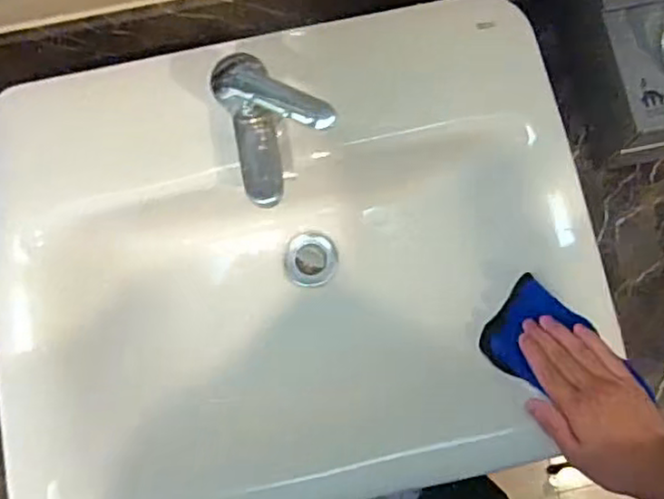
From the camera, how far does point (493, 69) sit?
2.059ft

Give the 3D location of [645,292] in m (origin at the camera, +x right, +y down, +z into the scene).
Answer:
(0.332, 0.045, 0.668)

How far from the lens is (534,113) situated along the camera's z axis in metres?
0.614

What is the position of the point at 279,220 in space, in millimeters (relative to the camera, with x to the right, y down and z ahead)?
(-53, -33, 740)

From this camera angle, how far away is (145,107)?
70.3 centimetres

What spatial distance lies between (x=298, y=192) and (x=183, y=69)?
0.172 metres

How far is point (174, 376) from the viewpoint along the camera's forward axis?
70.4 centimetres

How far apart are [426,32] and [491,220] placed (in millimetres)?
198

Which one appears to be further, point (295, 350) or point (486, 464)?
point (295, 350)

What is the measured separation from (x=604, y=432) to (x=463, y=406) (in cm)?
16.7

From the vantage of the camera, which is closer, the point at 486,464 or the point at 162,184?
the point at 486,464

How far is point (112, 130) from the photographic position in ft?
2.287

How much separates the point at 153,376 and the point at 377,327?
230mm

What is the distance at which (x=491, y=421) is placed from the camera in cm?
64.0

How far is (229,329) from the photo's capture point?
72.6 cm

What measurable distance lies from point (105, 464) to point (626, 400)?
0.473m

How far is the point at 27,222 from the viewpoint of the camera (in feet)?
2.172

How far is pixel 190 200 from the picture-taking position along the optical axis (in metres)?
0.727

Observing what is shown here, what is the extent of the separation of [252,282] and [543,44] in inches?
16.46

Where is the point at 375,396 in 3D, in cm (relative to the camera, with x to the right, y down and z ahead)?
(4.9, 15.4, 71.0)

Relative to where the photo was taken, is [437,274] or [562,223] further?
[437,274]
